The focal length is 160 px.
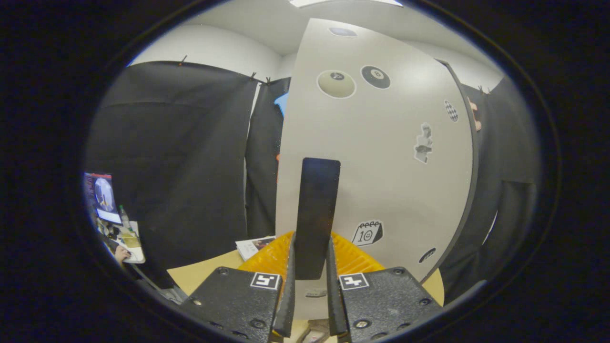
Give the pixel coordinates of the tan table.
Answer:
(204, 276)

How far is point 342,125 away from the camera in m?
0.14

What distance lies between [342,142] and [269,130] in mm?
1133

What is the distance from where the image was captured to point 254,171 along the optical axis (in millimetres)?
1198

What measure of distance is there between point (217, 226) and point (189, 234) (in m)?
0.25

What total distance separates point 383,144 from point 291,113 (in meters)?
0.10

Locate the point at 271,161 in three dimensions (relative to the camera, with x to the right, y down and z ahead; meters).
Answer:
(-0.285, -0.138, 1.150)

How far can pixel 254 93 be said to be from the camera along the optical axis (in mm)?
1133

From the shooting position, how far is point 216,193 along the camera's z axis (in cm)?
99.0

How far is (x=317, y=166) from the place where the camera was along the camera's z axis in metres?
0.12

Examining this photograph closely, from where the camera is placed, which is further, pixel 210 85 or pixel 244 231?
pixel 244 231

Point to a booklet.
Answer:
(252, 247)

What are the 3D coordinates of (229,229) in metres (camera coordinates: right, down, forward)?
(-0.637, 0.476, 1.078)

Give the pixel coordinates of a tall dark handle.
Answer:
[317, 214]

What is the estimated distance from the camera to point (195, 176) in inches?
32.79

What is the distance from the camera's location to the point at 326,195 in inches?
4.60

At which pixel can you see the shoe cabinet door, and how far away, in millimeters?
[381,157], 147 millimeters

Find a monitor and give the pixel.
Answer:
(102, 196)

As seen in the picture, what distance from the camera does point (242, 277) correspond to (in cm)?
5.9

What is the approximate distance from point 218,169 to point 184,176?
0.927 ft

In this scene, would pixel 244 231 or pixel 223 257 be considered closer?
pixel 223 257

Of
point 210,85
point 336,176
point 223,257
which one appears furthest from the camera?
point 210,85
